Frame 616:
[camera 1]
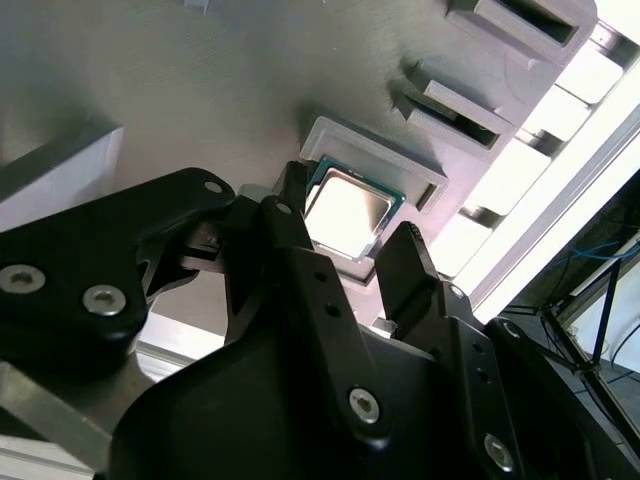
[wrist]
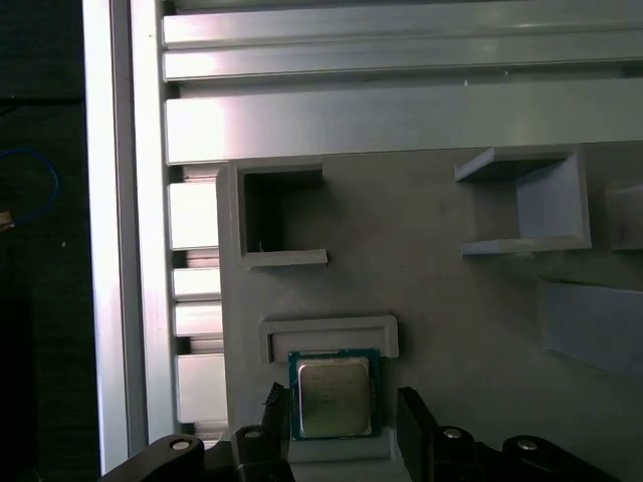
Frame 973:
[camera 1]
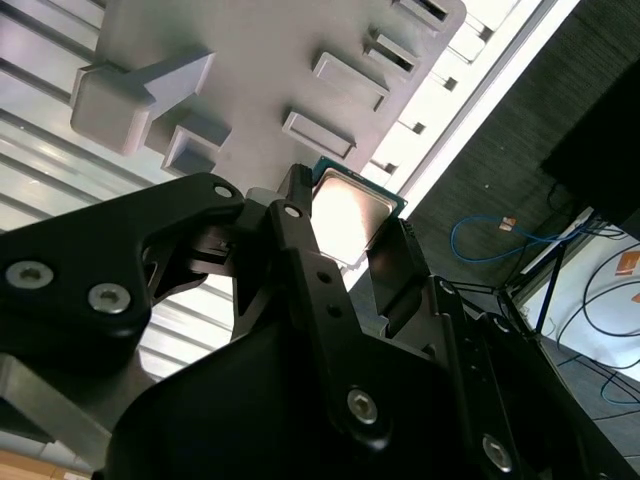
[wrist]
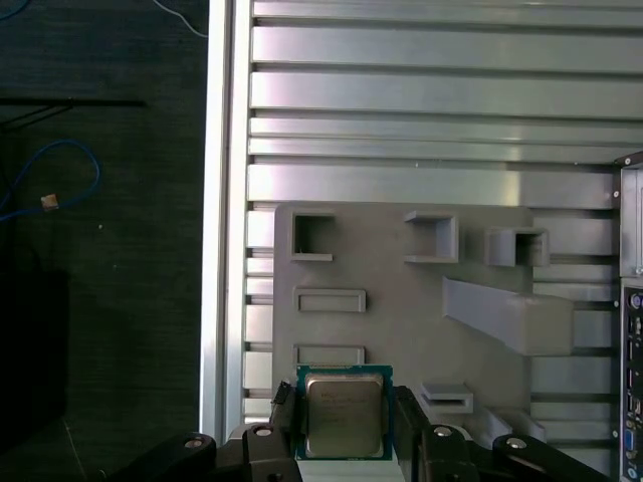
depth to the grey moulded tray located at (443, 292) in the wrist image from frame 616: 17.8 centimetres
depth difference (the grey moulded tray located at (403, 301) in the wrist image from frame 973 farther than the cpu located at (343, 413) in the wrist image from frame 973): 18.5 centimetres
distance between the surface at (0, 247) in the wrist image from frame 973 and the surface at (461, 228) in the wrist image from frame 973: 136.0 centimetres
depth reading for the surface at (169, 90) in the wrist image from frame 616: 18.9 centimetres
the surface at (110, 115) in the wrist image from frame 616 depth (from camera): 18.5 centimetres
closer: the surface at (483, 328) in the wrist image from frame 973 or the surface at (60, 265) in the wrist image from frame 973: the surface at (483, 328) in the wrist image from frame 973
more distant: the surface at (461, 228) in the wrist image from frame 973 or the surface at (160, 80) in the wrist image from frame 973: the surface at (160, 80) in the wrist image from frame 973
